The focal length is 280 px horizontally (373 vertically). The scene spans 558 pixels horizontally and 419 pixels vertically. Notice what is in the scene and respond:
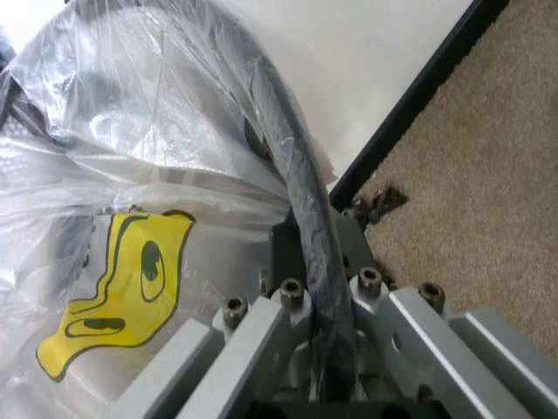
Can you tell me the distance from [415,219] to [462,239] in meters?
0.075

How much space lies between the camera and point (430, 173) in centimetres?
46.1

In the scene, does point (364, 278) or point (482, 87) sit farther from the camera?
point (482, 87)

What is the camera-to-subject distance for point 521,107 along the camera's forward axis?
38.1 centimetres

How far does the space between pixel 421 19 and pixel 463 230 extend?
9.36 inches

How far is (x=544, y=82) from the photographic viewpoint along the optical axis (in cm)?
36.8

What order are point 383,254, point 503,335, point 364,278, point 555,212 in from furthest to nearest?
point 383,254, point 555,212, point 364,278, point 503,335

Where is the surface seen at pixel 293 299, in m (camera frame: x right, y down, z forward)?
(0.005, 0.020, 0.085)

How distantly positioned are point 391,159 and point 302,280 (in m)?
0.480

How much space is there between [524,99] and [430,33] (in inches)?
5.65

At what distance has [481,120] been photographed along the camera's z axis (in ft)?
1.368

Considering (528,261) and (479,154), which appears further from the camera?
(479,154)

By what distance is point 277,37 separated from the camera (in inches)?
14.49

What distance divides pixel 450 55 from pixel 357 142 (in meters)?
0.174

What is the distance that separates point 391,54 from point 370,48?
38 millimetres

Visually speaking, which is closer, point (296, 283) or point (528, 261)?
point (296, 283)

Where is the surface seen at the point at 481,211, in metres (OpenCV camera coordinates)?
(0.288, -0.001, 0.393)

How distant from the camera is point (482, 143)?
0.410 meters

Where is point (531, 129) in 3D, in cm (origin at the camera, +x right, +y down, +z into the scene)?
(33.6, -8.2, 36.8)

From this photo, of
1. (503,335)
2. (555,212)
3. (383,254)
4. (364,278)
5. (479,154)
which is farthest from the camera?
(383,254)

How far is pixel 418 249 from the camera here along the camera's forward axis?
449mm

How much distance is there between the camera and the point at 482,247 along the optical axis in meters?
0.383

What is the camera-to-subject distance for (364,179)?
0.545m
